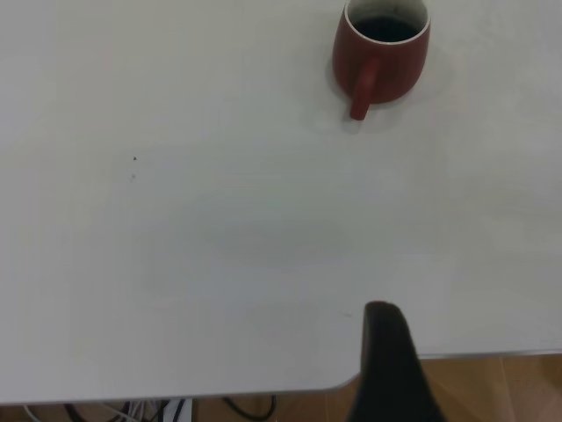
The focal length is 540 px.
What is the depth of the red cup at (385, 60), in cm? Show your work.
True size ≈ 9.2 cm
Edge pixels: (333, 60), (424, 60)
Size in pixels = 424 - 333 = 91 px
Depth = focal length * true size / size in pixels = 540 * 9.2 / 91 = 54.6 cm
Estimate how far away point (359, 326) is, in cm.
47.8
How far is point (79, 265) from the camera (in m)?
0.504
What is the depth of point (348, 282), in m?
0.494
